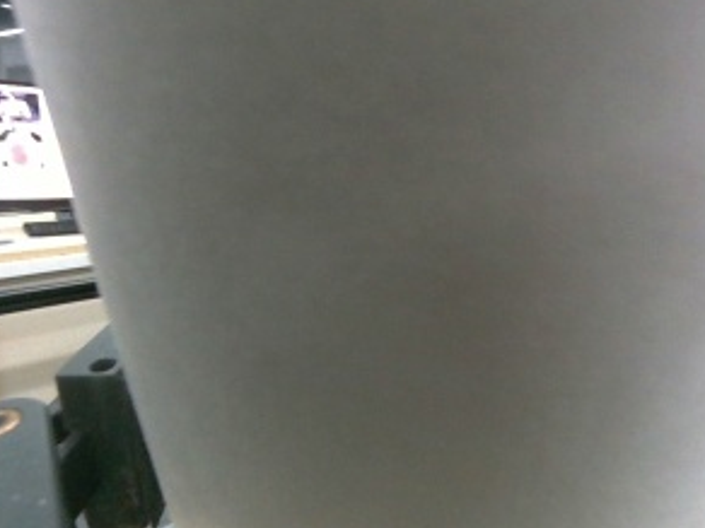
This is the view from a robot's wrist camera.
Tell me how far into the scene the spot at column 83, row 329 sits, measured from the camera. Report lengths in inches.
Looks like 60.8 in.
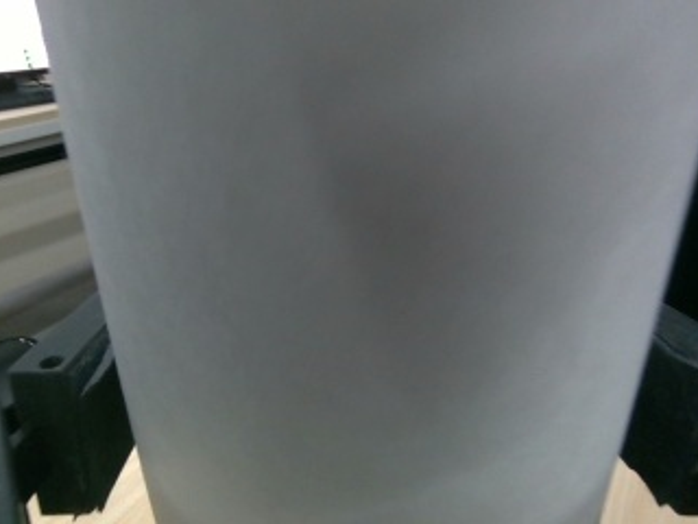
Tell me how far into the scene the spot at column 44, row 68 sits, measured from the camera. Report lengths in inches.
Looks like 59.4 in.
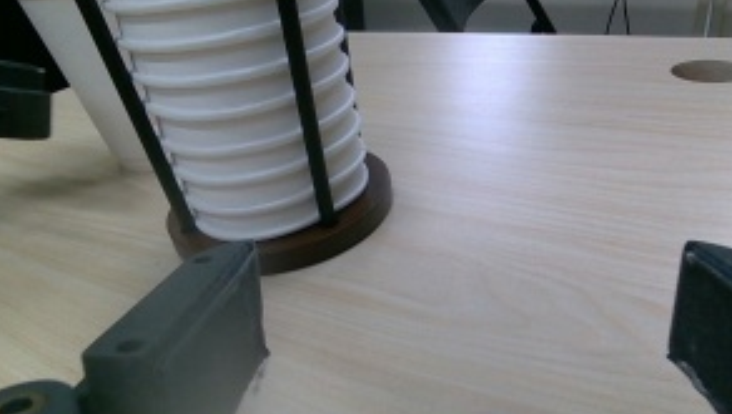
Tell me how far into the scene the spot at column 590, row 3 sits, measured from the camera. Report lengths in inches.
Looks like 57.6 in.
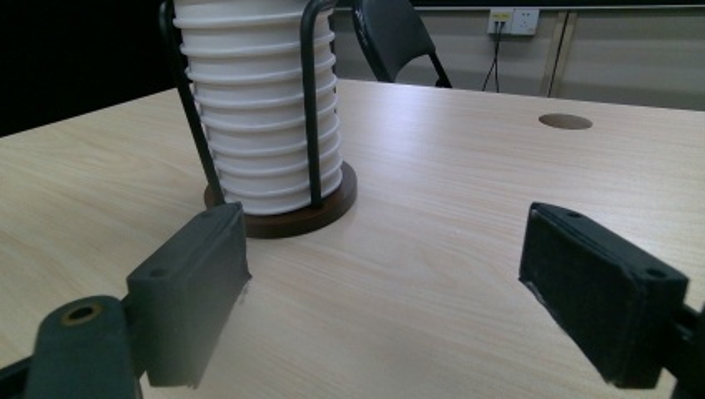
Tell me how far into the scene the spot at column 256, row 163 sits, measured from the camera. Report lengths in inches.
Looks like 8.1 in.
